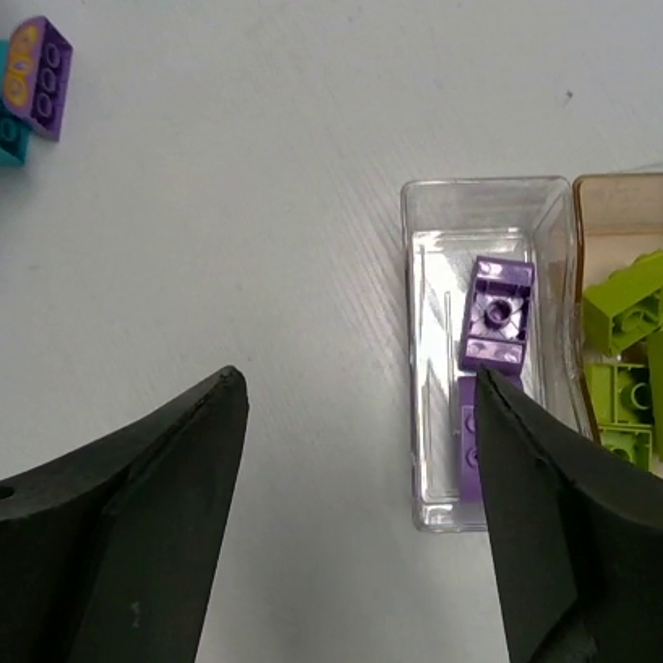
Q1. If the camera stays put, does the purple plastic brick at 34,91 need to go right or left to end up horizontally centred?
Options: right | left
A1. right

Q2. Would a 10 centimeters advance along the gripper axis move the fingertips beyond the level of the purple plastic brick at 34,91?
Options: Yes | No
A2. No

